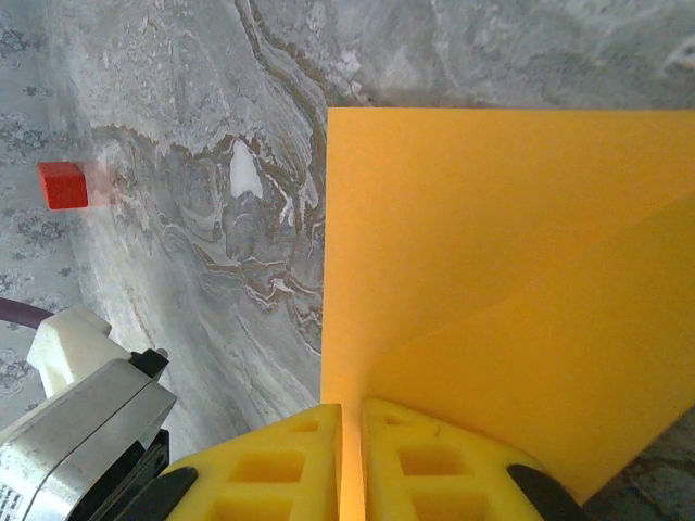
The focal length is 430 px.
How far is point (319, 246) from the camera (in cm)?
10.6
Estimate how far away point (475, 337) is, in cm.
7.1
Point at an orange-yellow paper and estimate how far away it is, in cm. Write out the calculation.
Position in the image: (510, 299)
Edges: (508, 111), (508, 442)
Span in the image = 442 - 111 = 331 px
True span ≈ 5.2 cm
Depth = focal length × true span / span in the image = 430 × 5.2 / 331 = 6.8 cm
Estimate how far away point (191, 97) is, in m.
0.153
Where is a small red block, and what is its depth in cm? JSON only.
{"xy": [63, 185], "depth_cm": 36.8}
